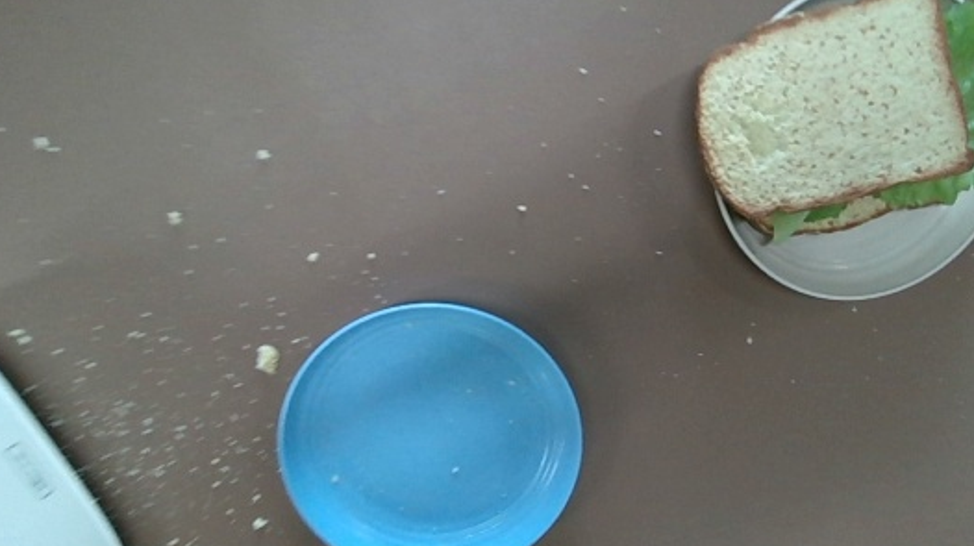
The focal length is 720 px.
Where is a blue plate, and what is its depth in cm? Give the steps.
Location: (430, 437)
Opposite edges: (276, 441), (582, 441)
Size in pixels = 582 - 276 = 306 px
Real size ≈ 20.0 cm
Depth = focal length * real size / size in pixels = 720 * 20.0 / 306 = 47.1 cm
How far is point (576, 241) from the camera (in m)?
0.470
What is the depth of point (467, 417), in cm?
48.6
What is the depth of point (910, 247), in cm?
47.9
